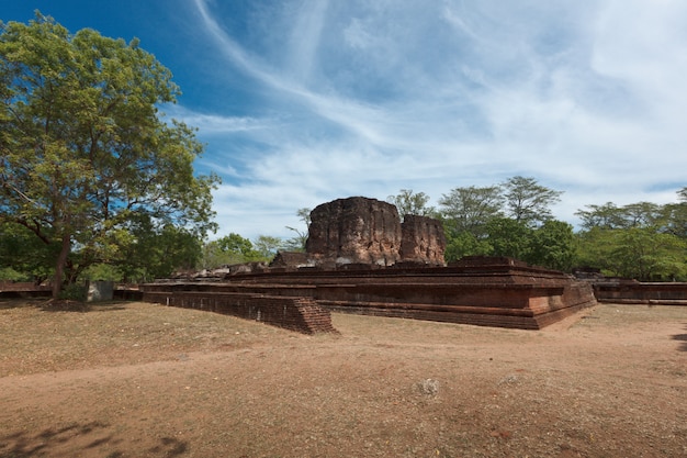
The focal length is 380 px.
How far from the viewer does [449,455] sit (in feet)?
9.65

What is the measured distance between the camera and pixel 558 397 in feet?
12.3

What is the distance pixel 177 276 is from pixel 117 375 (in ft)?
62.9

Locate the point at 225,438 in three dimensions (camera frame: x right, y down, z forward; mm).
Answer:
(-1049, 1864, 3375)

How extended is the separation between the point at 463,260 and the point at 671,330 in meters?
5.27

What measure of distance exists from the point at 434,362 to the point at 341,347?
194 centimetres

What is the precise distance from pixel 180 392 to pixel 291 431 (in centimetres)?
184

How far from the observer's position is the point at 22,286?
32719mm

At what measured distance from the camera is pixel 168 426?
3664mm

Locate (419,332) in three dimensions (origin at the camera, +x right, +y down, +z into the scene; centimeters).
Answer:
(181, 245, 902)

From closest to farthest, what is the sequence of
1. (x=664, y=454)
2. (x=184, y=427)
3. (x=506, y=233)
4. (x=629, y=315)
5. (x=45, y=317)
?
(x=664, y=454)
(x=184, y=427)
(x=45, y=317)
(x=629, y=315)
(x=506, y=233)

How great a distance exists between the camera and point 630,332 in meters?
9.29

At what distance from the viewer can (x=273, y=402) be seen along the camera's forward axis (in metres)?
4.15

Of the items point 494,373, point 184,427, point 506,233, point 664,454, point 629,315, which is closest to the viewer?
point 664,454

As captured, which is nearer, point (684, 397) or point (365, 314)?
point (684, 397)

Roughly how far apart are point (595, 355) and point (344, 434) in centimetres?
501

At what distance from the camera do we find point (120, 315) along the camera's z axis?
10609 millimetres

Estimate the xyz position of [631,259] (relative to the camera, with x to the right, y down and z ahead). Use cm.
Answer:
(1980, 211, 2609)

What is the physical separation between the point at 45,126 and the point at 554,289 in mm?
16662

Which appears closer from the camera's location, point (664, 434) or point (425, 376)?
point (664, 434)

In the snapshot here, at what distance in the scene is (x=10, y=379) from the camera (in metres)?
5.38

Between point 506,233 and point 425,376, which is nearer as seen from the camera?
point 425,376

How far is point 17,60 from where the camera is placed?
10.5 meters
